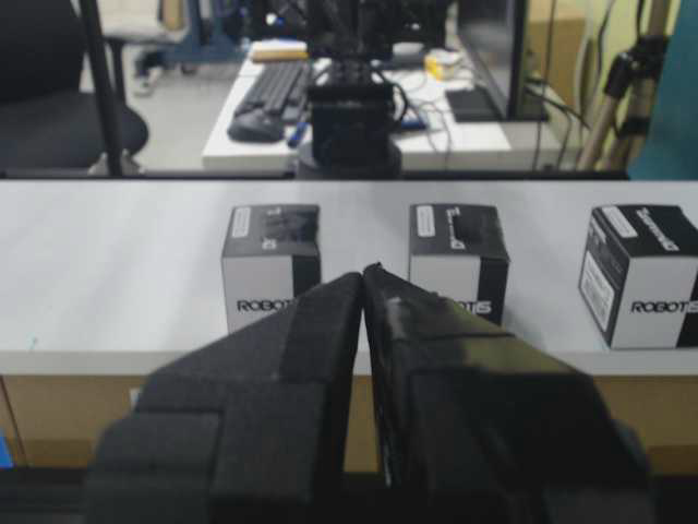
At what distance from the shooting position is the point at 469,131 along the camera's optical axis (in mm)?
1234

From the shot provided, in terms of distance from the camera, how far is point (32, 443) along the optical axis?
433mm

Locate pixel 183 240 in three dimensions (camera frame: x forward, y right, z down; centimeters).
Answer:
(47.5, -10.8, -2.1)

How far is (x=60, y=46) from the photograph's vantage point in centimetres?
158.5

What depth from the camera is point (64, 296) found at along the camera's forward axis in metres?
0.41

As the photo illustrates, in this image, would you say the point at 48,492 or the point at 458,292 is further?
the point at 48,492

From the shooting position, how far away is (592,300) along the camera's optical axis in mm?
392

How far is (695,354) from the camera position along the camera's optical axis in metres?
0.37

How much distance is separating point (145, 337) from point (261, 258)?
85 millimetres

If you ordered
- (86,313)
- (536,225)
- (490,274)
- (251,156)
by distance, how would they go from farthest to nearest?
(251,156) → (536,225) → (86,313) → (490,274)

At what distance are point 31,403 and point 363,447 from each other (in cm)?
19.9

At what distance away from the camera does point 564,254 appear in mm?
457

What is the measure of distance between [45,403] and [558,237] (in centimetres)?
34.2

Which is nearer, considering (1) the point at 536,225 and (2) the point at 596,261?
(2) the point at 596,261

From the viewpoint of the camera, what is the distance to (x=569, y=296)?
415 millimetres

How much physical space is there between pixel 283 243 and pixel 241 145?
887 millimetres

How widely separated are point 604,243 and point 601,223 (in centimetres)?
1.3

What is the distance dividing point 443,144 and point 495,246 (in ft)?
2.81

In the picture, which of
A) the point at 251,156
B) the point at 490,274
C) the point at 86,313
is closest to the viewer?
the point at 490,274

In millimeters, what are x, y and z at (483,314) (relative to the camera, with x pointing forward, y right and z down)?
(359, 70, 22)

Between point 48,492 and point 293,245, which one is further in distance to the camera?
point 48,492

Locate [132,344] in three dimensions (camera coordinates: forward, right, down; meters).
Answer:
(0.373, -0.112, 0.038)

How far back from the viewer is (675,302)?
35.2cm
